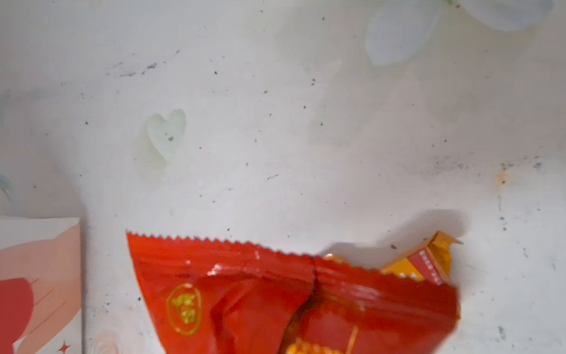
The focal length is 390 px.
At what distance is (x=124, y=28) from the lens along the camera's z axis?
0.306m

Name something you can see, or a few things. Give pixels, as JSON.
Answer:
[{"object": "red packet", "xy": [366, 341]}]

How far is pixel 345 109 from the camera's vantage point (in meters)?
0.230

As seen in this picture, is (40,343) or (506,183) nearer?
(506,183)

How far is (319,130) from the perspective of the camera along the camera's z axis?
23.4cm

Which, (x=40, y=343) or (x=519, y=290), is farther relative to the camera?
(x=40, y=343)

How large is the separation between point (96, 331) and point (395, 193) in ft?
0.758

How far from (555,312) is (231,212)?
0.179 metres

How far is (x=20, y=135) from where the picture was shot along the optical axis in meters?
0.336

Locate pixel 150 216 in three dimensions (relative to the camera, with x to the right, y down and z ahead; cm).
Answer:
(-9.3, 2.8, 27.3)

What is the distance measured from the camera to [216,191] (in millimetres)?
255

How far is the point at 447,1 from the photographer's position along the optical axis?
0.714 feet

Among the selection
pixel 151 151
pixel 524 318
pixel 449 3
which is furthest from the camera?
pixel 151 151

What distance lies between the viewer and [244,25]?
0.869ft

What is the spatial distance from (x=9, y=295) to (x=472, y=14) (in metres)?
0.295

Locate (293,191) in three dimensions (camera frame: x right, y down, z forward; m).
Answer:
(0.006, 0.010, 0.234)

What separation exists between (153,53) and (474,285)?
9.88 inches

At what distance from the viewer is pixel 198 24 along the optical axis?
27.9 centimetres
